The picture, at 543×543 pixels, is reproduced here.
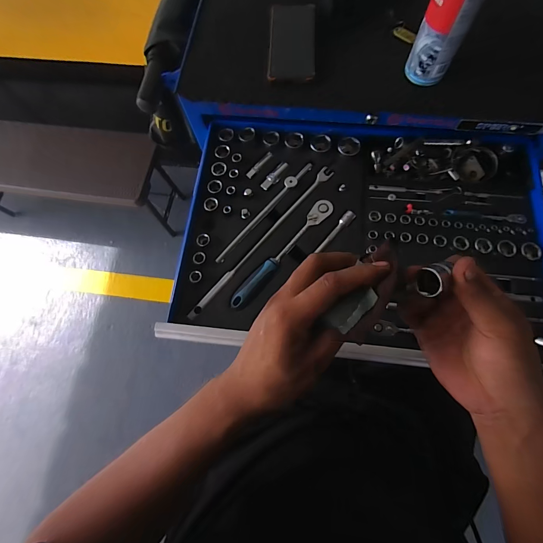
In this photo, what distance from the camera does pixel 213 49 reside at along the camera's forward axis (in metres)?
0.493

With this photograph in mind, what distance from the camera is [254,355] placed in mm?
245

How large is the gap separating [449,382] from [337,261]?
14.7cm

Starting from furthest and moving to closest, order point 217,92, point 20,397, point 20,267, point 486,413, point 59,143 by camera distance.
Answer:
point 20,267, point 20,397, point 59,143, point 217,92, point 486,413

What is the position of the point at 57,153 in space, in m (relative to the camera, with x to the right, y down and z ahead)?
(-0.819, -0.458, 1.163)

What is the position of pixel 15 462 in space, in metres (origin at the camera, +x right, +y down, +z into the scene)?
(-0.965, 0.715, 1.220)

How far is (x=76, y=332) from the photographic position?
1350 millimetres

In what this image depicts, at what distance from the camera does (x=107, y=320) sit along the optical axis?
52.75 inches

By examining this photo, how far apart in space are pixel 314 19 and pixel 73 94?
1478 mm

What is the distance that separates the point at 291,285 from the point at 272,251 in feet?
0.821

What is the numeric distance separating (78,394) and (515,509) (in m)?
1.441

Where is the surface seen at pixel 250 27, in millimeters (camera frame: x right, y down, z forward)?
(-37, -440, 516)

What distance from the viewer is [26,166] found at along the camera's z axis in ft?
4.192

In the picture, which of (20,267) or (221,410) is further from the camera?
(20,267)

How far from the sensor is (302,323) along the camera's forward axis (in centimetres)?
23.4

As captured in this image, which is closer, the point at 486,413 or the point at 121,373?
the point at 486,413

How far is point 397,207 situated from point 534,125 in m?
0.251

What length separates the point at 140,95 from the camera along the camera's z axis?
1.776 feet

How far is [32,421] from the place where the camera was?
1272 millimetres

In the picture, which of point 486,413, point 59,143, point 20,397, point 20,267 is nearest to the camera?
point 486,413

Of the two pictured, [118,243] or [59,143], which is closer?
[59,143]

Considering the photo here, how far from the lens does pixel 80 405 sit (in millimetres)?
1267

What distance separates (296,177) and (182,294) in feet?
0.916
